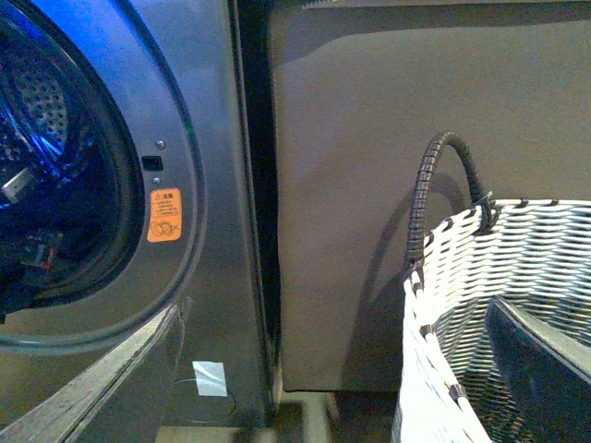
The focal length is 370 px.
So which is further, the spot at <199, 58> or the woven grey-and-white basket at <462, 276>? The woven grey-and-white basket at <462, 276>.
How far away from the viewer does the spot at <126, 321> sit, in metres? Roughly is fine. 0.47 m.
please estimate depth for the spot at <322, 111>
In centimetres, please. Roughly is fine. 34 cm.
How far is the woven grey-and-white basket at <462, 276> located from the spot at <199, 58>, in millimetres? 326 mm.
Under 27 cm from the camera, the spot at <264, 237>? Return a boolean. False
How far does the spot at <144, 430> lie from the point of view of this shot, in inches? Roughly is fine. 3 in.
